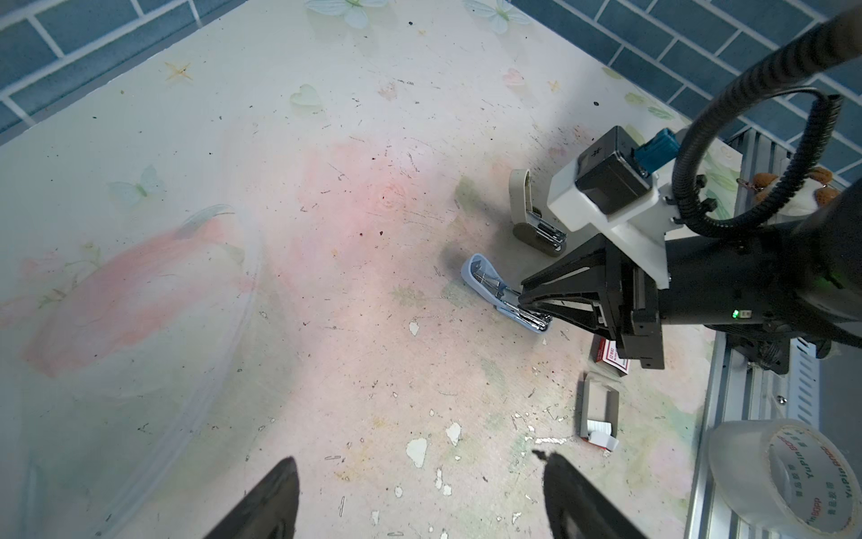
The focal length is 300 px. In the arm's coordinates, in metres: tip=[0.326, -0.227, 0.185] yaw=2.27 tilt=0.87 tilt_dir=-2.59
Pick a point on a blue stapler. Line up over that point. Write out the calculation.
Blue stapler: pixel (485, 280)
Going straight down, the gripper lands at: (379, 442)
Offset right in the image ~ 0.095 m
Offset up in the image ~ 0.133 m
Image right, in the arm's axes = (cos(yaw), sin(yaw)) = (cos(2.27), sin(2.27)) = (-0.644, 0.765)
Image up, in the arm's axes = (-sin(yaw), cos(yaw)) = (-0.765, -0.644)
Move = offset right * image right + offset up * image up = 0.095 * (-0.644, 0.765) + 0.133 * (-0.765, -0.644) = (-0.163, -0.013) m
Goal = tip + move = (0.326, -0.227) + (-0.163, -0.013) = (0.163, -0.240) m
Distance to move = sqrt((-0.163)**2 + (-0.013)**2) = 0.164 m
Lined up before moving (within 0.02 m)? 0.164 >= 0.02, so no
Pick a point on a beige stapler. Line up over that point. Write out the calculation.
Beige stapler: pixel (526, 205)
Going straight down, the gripper lands at: (379, 442)
Offset right in the image ~ 0.141 m
Offset up in the image ~ 0.208 m
Image right, in the arm's axes = (cos(yaw), sin(yaw)) = (cos(2.27), sin(2.27)) = (-0.644, 0.765)
Image up, in the arm's axes = (-sin(yaw), cos(yaw)) = (-0.765, -0.644)
Move = offset right * image right + offset up * image up = 0.141 * (-0.644, 0.765) + 0.208 * (-0.765, -0.644) = (-0.250, -0.026) m
Goal = tip + move = (0.326, -0.227) + (-0.250, -0.026) = (0.076, -0.253) m
Distance to move = sqrt((-0.250)**2 + (-0.026)**2) = 0.251 m
Lined up before moving (within 0.02 m)? 0.251 >= 0.02, so no
